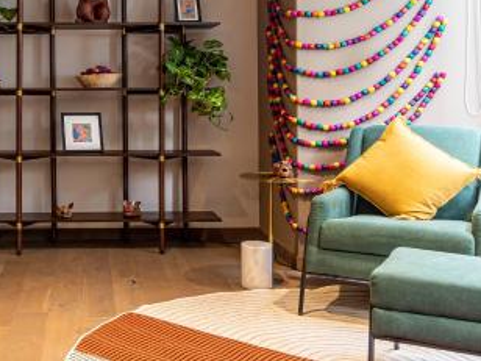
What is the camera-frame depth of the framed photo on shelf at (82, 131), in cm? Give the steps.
Opposite edges: (62, 131), (102, 131)
True span parallel to the image plane ≈ 26.9 cm
Apparent span = 102 - 62 = 40 px
Focal length ≈ 810 px
Depth = focal length · true span / apparent span = 810 · 26.9 / 40 = 544.7 cm
